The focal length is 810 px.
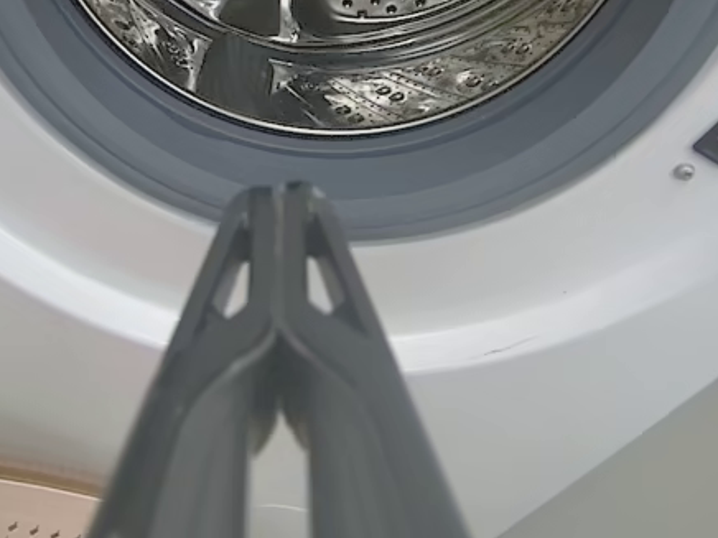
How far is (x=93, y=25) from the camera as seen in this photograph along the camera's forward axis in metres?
0.419

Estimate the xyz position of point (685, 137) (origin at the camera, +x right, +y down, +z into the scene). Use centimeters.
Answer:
(15.1, -6.1, 38.2)

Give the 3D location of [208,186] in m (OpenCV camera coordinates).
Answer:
(-0.076, -0.041, 0.399)

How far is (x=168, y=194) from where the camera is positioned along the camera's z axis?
0.404 meters

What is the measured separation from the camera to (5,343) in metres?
0.448

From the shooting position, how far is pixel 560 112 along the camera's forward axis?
0.386 m

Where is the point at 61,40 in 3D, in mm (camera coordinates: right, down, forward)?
(-144, -110, 373)

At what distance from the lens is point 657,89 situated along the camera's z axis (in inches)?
14.28

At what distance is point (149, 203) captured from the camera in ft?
1.343

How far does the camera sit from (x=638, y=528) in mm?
971

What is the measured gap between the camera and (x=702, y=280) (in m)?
0.416

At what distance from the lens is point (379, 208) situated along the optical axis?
0.408 meters

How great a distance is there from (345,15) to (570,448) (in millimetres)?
447
